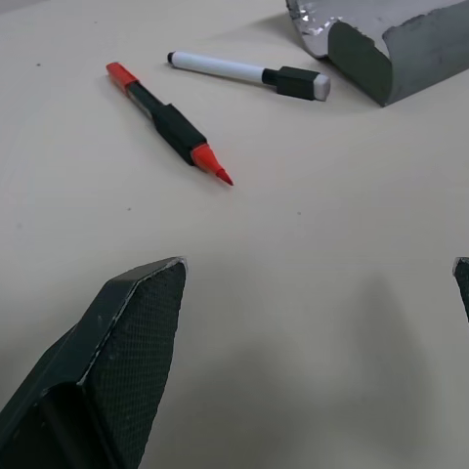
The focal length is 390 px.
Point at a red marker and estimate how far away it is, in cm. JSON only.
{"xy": [189, 142], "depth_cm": 18.3}
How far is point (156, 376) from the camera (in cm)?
8.0
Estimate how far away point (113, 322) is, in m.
0.064
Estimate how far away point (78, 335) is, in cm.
6.2
